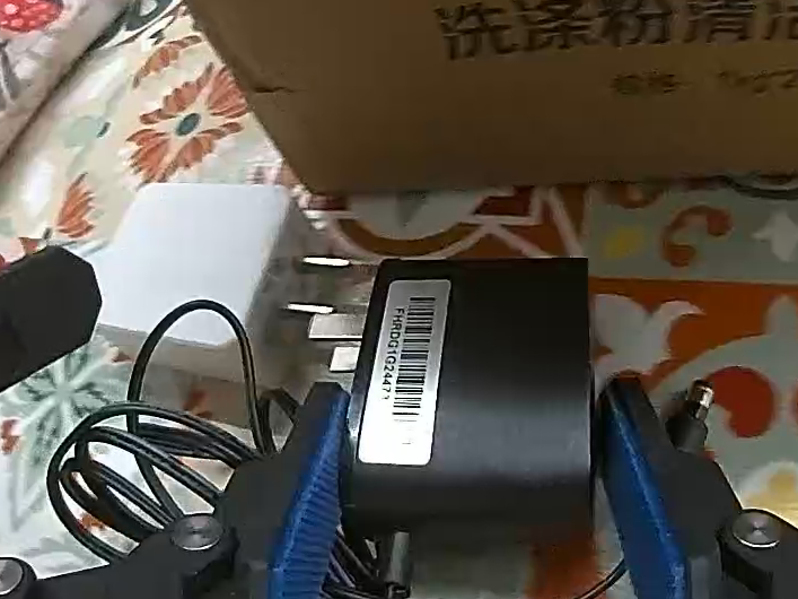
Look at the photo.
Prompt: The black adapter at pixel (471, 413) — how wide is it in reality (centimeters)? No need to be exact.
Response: Probably around 4 centimetres.

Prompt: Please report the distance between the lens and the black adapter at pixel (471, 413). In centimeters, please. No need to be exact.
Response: 11 centimetres.

